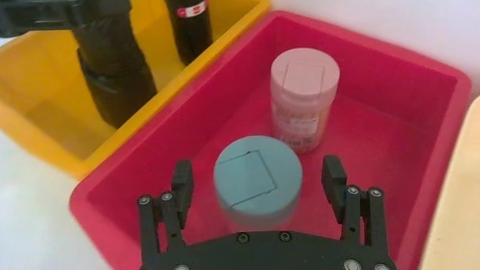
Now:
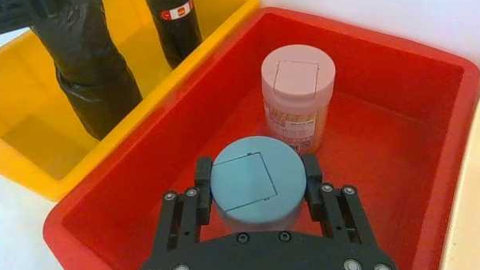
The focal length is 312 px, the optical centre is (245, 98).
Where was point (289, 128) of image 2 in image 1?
[293, 125]
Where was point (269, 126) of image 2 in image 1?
[275, 122]
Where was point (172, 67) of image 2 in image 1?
[185, 63]
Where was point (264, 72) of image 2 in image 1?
[273, 71]
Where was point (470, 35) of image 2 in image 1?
[465, 49]
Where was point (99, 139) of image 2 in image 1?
[117, 126]
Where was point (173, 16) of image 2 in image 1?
[188, 14]
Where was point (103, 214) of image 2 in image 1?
[120, 194]
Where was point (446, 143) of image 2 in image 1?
[436, 146]
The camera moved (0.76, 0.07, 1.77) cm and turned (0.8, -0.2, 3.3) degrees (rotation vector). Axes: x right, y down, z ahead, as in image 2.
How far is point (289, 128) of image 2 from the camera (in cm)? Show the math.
Match in image 1: (293, 125)
Lens distortion: small
Corrected for the turn = (293, 125) rotated by (-0.8, 0.2, -3.3) degrees = (296, 127)
Parallax in x = 296 - 289 = 7 px, too small to triangulate
Estimated depth ≈ 22.1 cm
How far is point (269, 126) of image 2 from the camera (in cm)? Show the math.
Match in image 1: (275, 122)
Lens distortion: small
Corrected for the turn = (275, 122) rotated by (-0.8, 0.2, -3.3) degrees = (278, 125)
Parallax in x = 278 - 269 = 9 px, too small to triangulate
Estimated depth ≈ 24.1 cm
